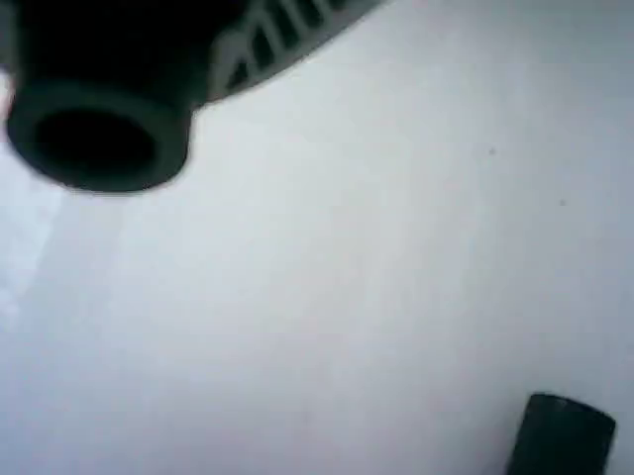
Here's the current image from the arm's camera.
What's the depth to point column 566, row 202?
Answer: The camera is 0.228m from point column 566, row 202.
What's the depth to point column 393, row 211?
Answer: The camera is 0.226m from point column 393, row 211.
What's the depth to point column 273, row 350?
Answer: The camera is 0.236m from point column 273, row 350.
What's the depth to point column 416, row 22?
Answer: The camera is 0.211m from point column 416, row 22.
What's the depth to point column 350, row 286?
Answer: The camera is 0.232m from point column 350, row 286.
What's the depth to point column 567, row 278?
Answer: The camera is 0.235m from point column 567, row 278.
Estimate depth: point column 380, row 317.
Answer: Its depth is about 0.235m.
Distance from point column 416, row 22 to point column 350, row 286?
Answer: 0.131m or so.
